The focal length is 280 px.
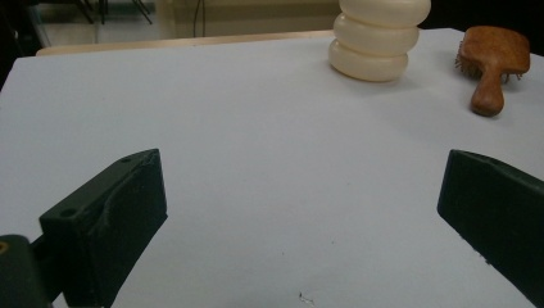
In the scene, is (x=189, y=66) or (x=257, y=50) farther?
(x=257, y=50)

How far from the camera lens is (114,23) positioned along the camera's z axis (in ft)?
8.662

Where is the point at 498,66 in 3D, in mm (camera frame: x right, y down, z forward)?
(290, -113, 354)

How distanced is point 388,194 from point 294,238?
0.081 m

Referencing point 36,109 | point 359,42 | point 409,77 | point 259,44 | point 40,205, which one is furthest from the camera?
point 259,44

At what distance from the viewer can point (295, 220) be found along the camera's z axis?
17.5cm

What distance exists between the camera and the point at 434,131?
0.274 m

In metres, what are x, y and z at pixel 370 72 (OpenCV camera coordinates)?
(0.119, -0.099, 0.338)

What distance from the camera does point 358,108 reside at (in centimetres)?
29.8

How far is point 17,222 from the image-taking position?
154 millimetres

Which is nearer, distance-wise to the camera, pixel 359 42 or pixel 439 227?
pixel 439 227

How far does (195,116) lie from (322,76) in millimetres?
177

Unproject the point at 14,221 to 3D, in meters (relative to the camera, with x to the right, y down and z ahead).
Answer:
(-0.144, 0.037, 0.155)

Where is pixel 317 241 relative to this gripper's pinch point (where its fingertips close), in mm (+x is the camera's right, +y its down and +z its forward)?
(17, 50, 52)

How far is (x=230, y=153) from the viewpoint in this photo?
0.220 meters

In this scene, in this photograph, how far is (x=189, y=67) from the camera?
1.120ft

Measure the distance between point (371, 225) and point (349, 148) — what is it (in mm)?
81

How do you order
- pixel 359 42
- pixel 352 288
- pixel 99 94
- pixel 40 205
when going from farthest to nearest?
pixel 359 42
pixel 99 94
pixel 40 205
pixel 352 288

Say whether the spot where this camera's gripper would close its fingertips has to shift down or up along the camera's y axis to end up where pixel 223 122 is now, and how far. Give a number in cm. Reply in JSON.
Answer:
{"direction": "up", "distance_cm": 3.1}

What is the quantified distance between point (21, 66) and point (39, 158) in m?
0.190

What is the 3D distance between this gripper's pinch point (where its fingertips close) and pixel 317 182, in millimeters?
96

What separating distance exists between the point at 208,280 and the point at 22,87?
282 mm

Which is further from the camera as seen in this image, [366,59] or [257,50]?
[257,50]

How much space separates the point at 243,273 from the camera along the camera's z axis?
14.5 cm

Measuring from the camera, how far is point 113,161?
202mm

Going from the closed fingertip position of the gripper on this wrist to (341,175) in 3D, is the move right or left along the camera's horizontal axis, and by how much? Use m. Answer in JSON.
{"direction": "right", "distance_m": 0.043}

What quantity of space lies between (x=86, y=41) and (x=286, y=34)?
245.0 cm
